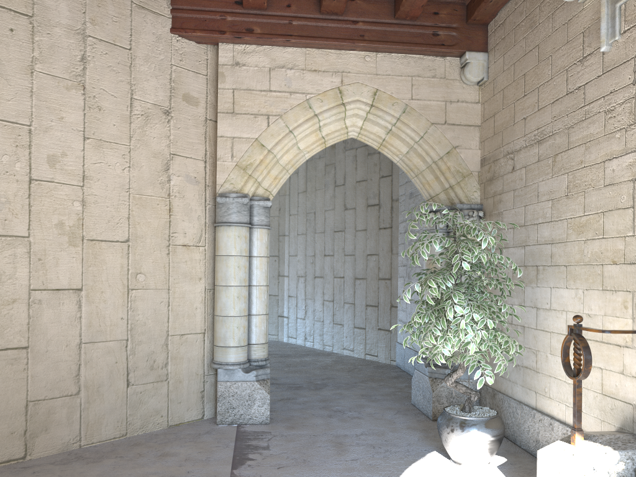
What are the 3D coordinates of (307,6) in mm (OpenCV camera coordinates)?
(-83, -1974, 4216)

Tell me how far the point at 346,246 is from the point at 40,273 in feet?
16.2

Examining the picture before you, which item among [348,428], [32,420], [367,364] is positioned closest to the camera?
[32,420]

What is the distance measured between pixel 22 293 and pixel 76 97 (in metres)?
1.30

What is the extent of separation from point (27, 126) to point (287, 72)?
1935 millimetres

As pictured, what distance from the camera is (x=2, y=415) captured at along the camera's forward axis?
3243 mm

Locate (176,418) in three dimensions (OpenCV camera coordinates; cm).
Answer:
(-106, 116, 414)

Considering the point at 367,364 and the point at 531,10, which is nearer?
the point at 531,10

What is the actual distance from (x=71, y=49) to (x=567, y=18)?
3.08 m

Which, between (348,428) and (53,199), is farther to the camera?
(348,428)

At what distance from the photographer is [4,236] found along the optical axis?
325 centimetres

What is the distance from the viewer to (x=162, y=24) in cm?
405

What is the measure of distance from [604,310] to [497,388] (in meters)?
1.42

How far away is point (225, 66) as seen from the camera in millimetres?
4267

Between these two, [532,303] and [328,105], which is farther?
[328,105]

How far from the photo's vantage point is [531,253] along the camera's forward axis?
3.64 meters

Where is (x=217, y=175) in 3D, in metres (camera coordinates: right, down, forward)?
(-0.77, -0.68, 4.25)

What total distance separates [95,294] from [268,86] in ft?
6.69

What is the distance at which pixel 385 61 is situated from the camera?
442 centimetres

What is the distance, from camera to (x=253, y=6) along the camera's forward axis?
412cm

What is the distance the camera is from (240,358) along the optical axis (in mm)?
4214

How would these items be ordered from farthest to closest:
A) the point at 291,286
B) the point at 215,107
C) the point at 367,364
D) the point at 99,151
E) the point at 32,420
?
the point at 291,286
the point at 367,364
the point at 215,107
the point at 99,151
the point at 32,420

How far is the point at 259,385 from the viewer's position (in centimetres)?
420
